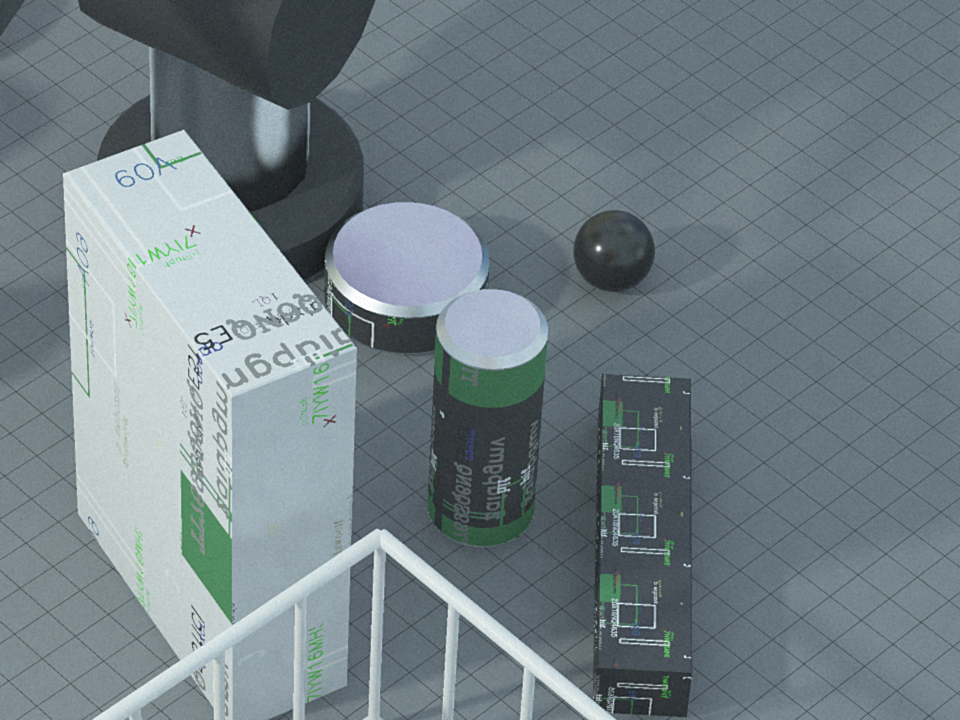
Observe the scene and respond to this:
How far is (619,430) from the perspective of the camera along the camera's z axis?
1970 millimetres

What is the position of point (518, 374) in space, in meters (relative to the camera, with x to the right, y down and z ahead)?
(0.018, 0.007, 1.870)

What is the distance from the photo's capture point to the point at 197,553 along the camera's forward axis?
5.969ft

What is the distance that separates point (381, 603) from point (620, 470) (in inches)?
7.54

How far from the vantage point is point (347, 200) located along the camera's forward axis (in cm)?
207.9

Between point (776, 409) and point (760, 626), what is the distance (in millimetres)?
147

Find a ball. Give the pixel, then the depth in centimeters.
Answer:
(614, 251), 205.7 centimeters

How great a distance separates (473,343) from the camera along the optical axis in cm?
186.8

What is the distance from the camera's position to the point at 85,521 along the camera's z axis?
1955mm

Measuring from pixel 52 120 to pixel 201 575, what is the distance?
42.0 centimetres

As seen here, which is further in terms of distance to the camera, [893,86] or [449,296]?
[893,86]

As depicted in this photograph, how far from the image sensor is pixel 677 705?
6.173ft

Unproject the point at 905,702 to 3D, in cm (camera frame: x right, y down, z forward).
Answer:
(20.3, 16.4, 190.1)

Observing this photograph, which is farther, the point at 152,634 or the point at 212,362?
the point at 152,634

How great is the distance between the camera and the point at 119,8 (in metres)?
1.982

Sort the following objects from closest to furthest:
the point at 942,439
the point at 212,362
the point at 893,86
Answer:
1. the point at 212,362
2. the point at 942,439
3. the point at 893,86

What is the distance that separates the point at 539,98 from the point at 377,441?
275 millimetres

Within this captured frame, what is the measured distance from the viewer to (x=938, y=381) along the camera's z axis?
2.052 metres
